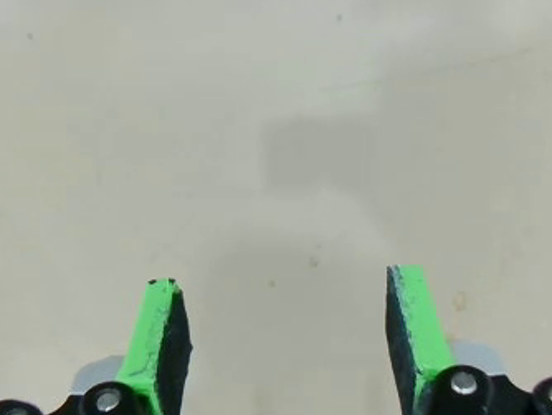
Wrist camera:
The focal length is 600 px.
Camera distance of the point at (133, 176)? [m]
Its depth is about 0.310 meters.
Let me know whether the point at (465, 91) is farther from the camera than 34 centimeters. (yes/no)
No
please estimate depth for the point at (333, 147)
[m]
About 0.283 meters.
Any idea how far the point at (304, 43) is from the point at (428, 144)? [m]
Looks like 0.074 meters.
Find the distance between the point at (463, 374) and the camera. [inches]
About 3.9 inches.
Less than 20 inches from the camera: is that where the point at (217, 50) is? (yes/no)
Yes
